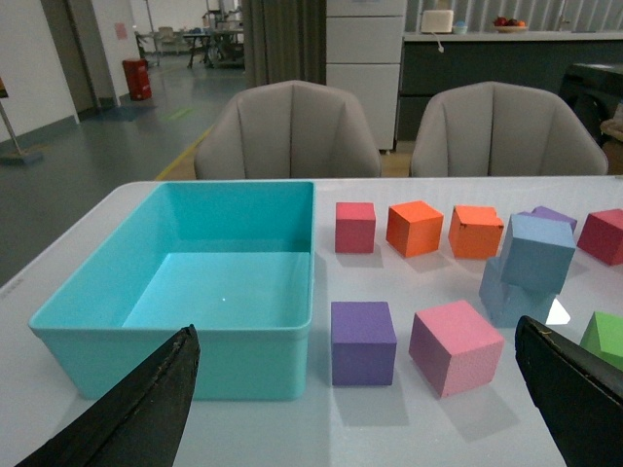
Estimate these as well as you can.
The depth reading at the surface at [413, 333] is 39.5 centimetres.
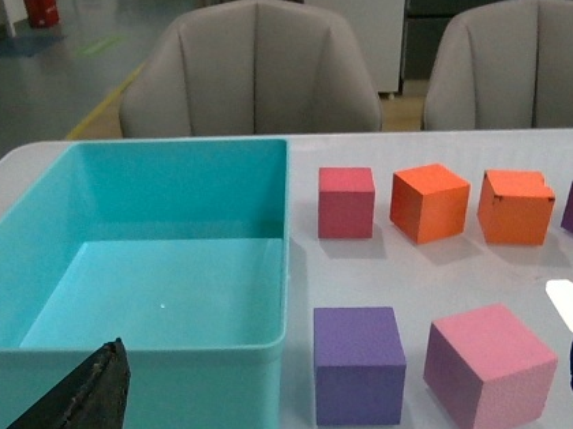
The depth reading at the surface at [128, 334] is 46.9 centimetres.
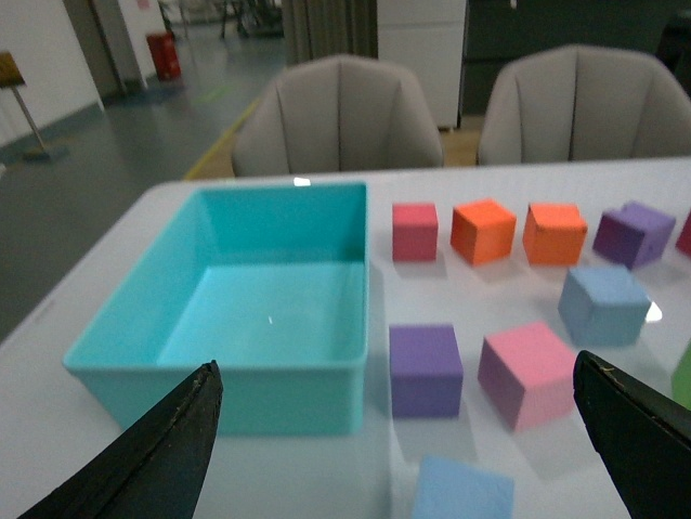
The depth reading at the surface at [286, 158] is 103.8 centimetres.
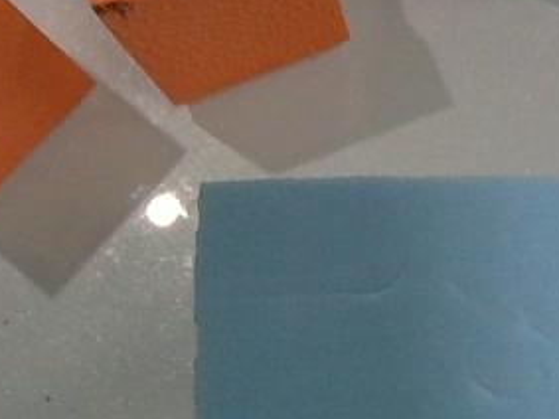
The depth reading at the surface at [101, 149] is 26.0 centimetres.
